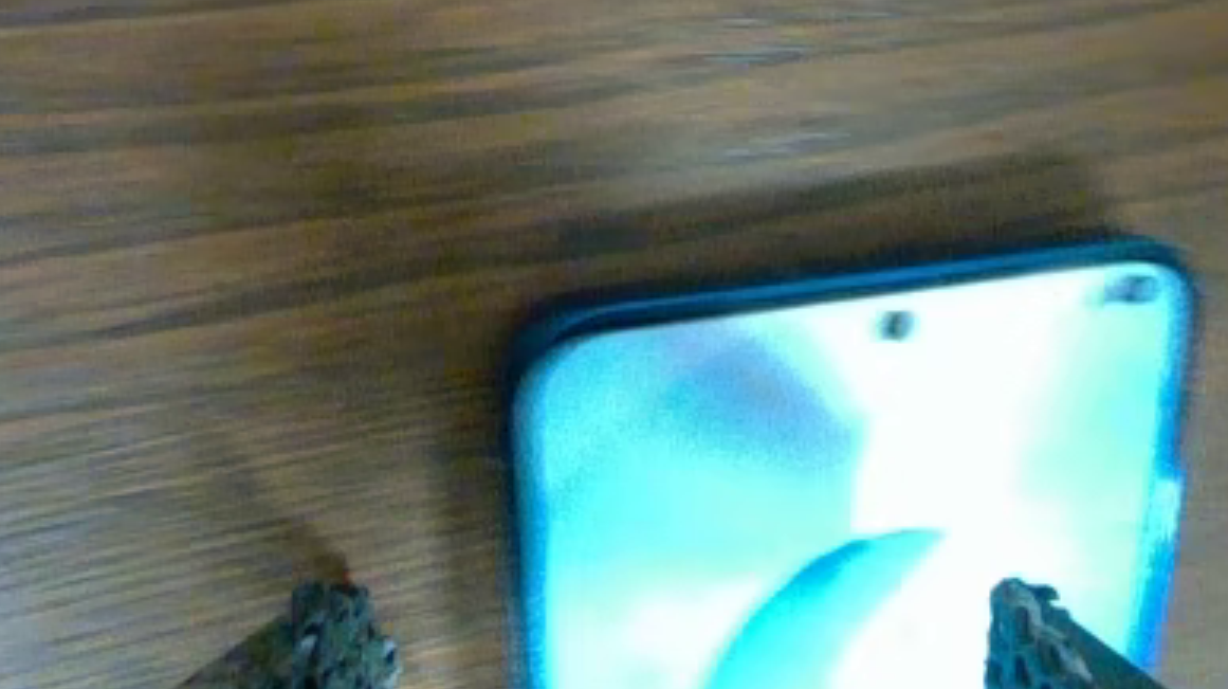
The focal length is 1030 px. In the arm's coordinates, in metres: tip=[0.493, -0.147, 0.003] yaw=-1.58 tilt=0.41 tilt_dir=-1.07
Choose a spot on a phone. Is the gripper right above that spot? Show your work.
Phone: at (813, 452)
Going straight down, the gripper lands at: (674, 620)
Gap right in the image: about 0.014 m
Gap up in the image: about 0.015 m
Image right, in the arm's axes = (cos(yaw), sin(yaw)) = (cos(-1.58), sin(-1.58)) = (-0.009, -1.000)
Image up, in the arm's axes = (-sin(yaw), cos(yaw)) = (1.000, -0.009)
Move = gap right * image right + gap up * image up = 0.014 * (-0.009, -1.000) + 0.015 * (1.000, -0.009) = (0.015, -0.014) m
Target = tip + move = (0.493, -0.147) + (0.015, -0.014) = (0.508, -0.161) m
Distance to move = sqrt(0.015^2 + (-0.014)^2) = 0.021 m
Lined up (within 0.02 m)? 0.021 >= 0.02, so no
